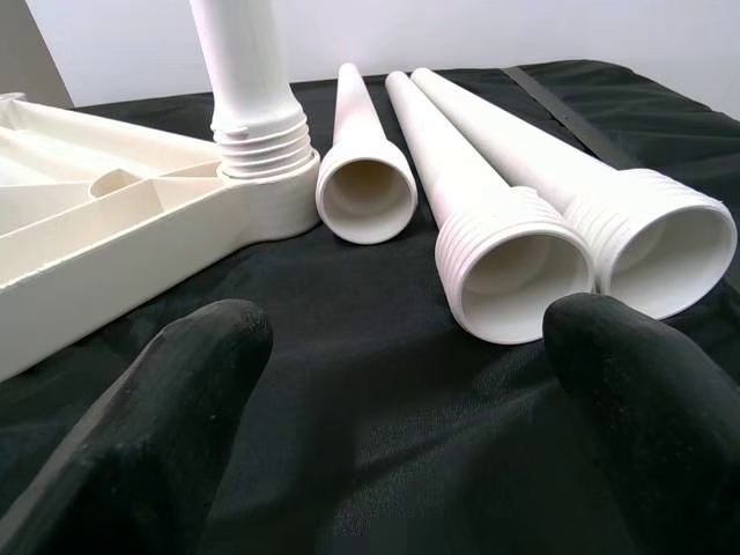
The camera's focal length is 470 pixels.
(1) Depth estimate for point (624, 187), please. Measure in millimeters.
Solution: 156 millimeters
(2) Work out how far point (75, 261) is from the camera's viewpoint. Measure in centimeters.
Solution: 17 centimeters
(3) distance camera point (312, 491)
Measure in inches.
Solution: 5 inches
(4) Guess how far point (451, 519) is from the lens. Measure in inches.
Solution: 4 inches
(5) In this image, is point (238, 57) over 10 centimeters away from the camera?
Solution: Yep
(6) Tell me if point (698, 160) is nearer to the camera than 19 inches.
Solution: Yep
